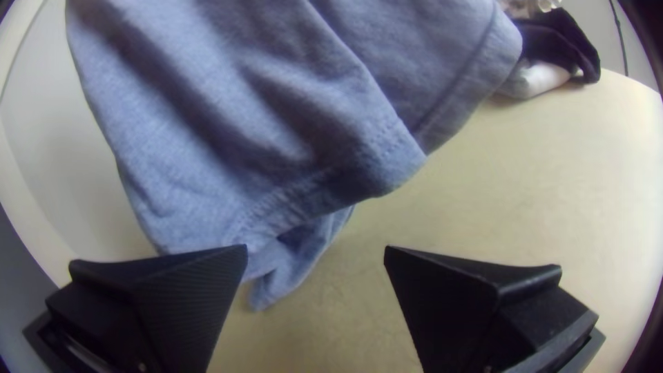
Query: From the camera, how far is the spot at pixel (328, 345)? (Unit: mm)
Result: Estimated at 146 millimetres.
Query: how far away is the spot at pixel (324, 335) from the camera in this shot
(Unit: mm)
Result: The spot at pixel (324, 335) sits about 155 millimetres away.
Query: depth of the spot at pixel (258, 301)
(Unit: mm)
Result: Roughly 205 millimetres.
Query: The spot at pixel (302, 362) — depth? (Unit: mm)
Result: The spot at pixel (302, 362) sits about 143 millimetres away.
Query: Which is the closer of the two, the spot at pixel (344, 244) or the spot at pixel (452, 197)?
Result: The spot at pixel (452, 197) is closer.
